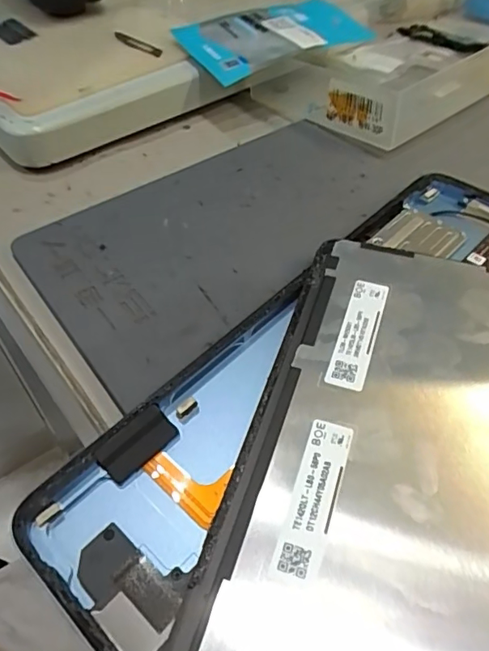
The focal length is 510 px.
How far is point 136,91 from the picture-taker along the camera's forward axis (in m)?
0.281

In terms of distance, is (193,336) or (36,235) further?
(36,235)

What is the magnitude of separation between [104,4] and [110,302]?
0.853 ft

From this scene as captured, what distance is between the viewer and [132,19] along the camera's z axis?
332mm

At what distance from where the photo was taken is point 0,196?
25.9 cm

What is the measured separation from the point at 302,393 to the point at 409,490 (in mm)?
41

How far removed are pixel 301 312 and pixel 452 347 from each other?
51mm

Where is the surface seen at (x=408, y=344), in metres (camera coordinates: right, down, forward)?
(0.054, 0.006, 0.169)

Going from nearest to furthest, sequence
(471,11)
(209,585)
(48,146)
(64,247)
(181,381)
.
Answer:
(209,585), (181,381), (64,247), (48,146), (471,11)

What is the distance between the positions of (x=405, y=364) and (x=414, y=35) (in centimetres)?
30.0

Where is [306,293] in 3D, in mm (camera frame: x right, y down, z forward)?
(23, -12, 189)

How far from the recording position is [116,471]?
0.492 feet

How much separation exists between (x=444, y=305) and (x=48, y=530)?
14.3 centimetres

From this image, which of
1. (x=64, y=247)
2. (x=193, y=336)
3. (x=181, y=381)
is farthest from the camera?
(x=64, y=247)

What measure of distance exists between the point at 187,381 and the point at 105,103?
0.581 feet

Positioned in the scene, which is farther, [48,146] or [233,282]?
[48,146]

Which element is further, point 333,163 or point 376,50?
point 376,50

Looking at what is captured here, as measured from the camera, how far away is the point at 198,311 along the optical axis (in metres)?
0.196

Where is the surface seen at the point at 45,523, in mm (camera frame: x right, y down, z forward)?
(-56, 56, 140)

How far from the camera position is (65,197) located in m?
0.257

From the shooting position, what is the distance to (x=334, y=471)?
0.462ft

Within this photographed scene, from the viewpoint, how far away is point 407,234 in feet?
0.700

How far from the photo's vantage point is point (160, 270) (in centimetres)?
21.1
